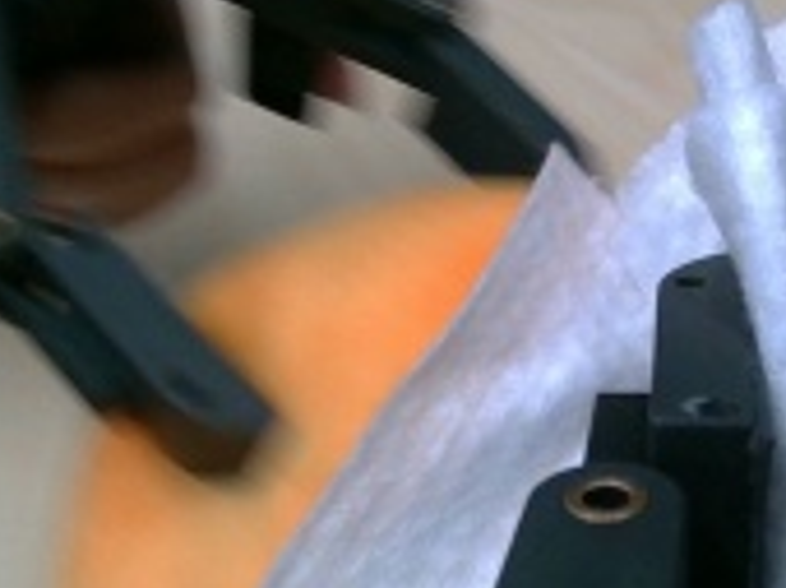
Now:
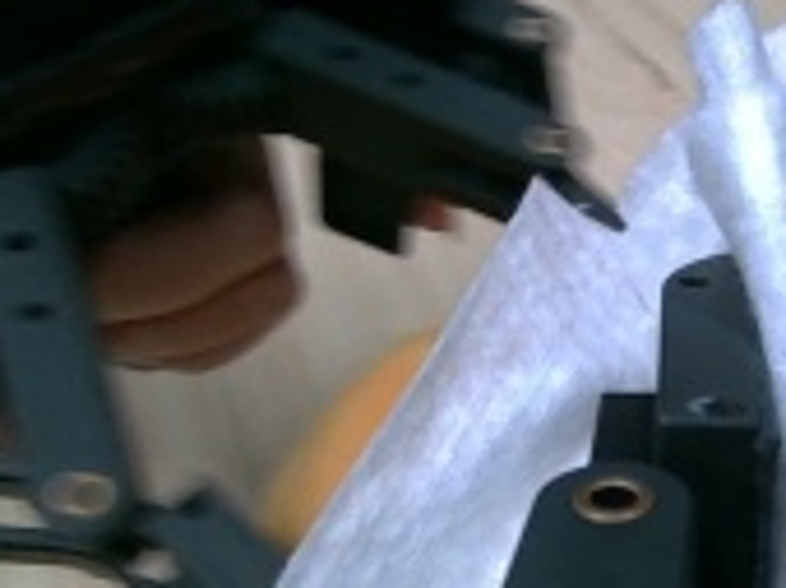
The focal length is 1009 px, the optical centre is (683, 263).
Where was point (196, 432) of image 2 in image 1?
hidden
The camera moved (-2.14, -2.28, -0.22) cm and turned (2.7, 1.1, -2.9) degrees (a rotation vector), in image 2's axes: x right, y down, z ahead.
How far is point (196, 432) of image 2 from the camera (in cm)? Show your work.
Match in image 1: hidden, so can't triangulate
Estimated depth ≈ 26.2 cm
